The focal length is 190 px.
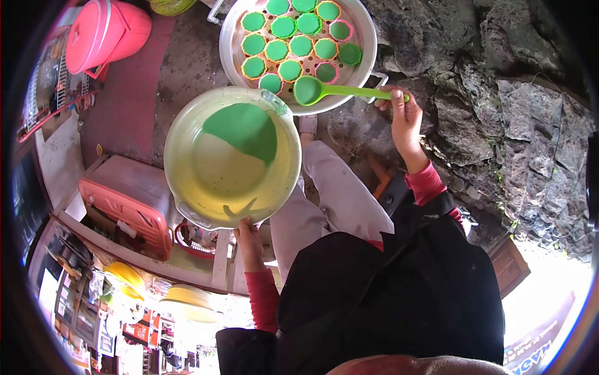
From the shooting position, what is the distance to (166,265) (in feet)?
1.96

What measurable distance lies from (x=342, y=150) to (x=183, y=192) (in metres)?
0.94

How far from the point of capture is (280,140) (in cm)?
47.8

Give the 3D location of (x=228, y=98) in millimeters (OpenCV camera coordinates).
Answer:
(-181, -190, 386)

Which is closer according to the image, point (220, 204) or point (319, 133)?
point (220, 204)

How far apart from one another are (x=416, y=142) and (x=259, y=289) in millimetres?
432

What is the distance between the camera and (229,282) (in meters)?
0.86

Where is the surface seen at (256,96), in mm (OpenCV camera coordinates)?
(-116, -193, 397)

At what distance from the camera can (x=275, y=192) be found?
47.0 cm

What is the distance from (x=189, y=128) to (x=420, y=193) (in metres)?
0.52

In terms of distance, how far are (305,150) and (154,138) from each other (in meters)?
0.90

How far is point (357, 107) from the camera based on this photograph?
989 millimetres

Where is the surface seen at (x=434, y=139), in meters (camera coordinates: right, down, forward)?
(0.617, -0.204, 0.776)

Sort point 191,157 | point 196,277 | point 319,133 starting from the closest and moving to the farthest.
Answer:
point 191,157, point 196,277, point 319,133

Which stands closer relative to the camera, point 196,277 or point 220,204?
point 220,204

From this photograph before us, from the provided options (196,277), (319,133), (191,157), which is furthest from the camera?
(319,133)

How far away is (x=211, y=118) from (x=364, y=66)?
0.42 meters

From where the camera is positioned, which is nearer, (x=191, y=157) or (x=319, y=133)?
(x=191, y=157)

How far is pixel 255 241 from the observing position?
0.40 metres

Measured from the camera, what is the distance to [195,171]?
1.436 ft

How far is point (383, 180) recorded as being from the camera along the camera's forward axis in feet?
3.10

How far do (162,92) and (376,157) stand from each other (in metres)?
1.31

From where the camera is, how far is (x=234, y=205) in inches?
18.06
